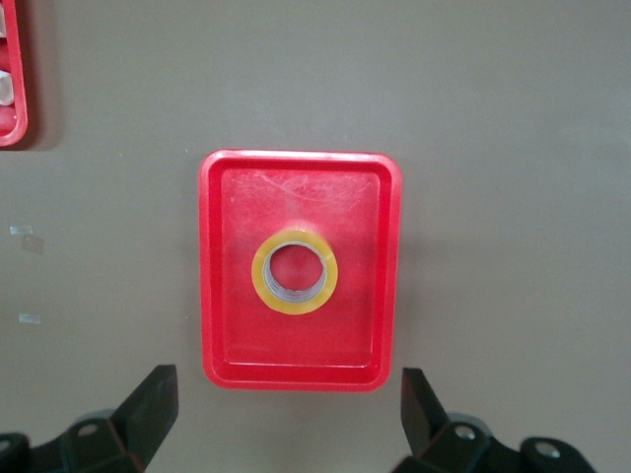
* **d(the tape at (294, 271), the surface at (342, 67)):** 0.283 metres
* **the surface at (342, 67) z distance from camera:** 0.501 metres
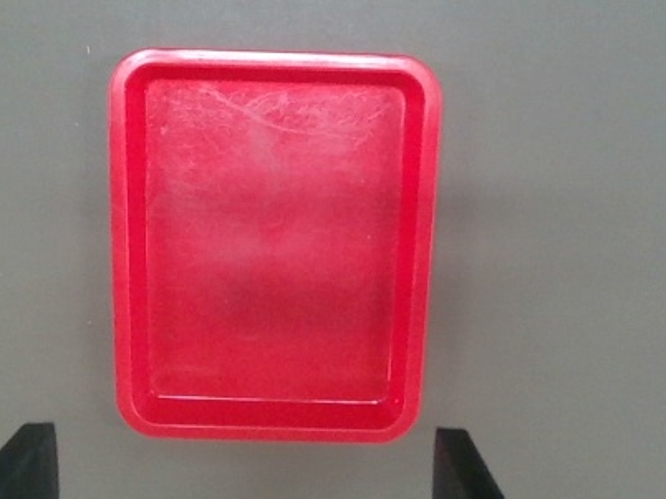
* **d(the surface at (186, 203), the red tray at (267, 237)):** 0.076 metres
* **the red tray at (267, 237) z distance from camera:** 0.554 metres
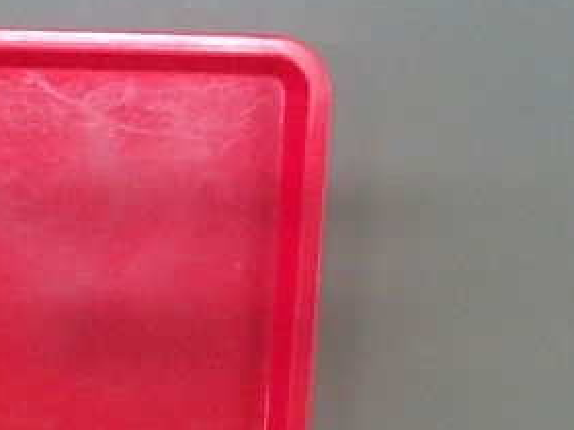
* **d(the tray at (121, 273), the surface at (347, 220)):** 0.158 metres
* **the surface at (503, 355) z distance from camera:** 0.593 metres
